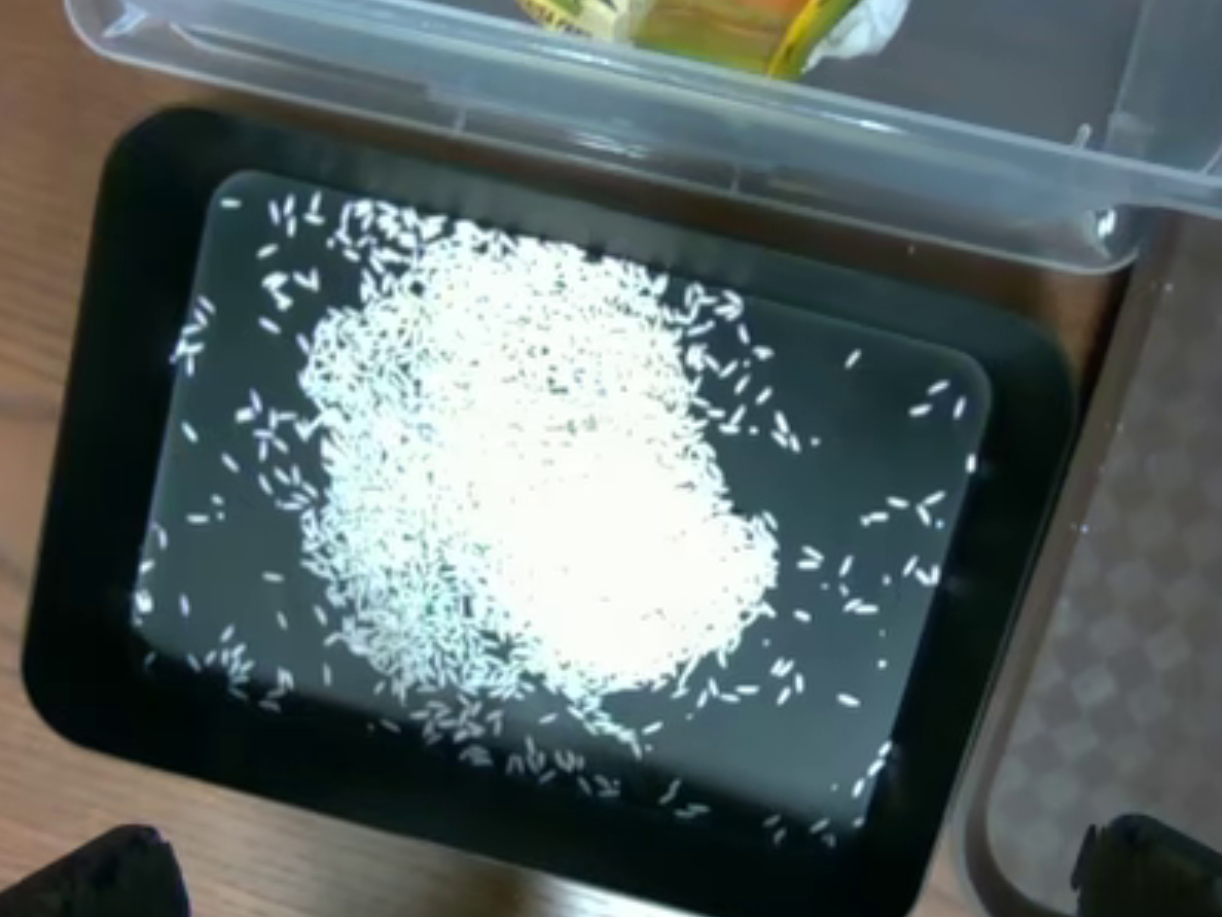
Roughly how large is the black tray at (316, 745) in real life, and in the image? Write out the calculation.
True span ≈ 28.2 cm
Edges: (66, 404), (997, 649)
Span in pixels = √((997 − 66)² + (649 − 404)²) = 963 px
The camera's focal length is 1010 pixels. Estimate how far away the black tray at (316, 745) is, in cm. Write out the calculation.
Depth = focal length × true span ÷ span in pixels = 1010 × 28.2 ÷ 963 = 29.6 cm
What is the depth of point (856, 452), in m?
0.306
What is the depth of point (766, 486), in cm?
30.8
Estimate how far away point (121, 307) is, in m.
0.290
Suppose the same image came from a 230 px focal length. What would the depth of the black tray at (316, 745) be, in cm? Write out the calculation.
Depth = focal length × true span ÷ span in pixels = 230 × 28.2 ÷ 963 = 6.7 cm
